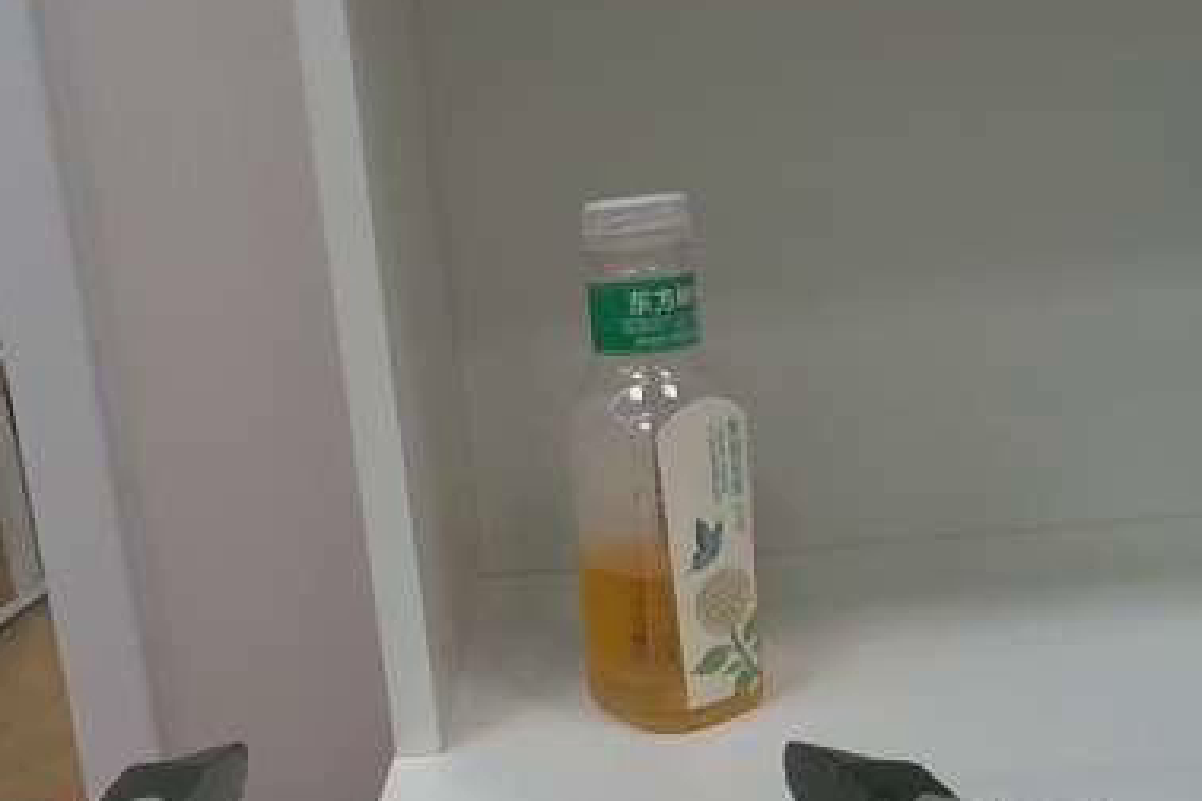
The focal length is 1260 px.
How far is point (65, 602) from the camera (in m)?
0.753
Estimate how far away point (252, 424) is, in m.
0.728
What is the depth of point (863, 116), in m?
0.651
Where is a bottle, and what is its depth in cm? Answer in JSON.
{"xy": [659, 443], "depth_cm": 45.7}
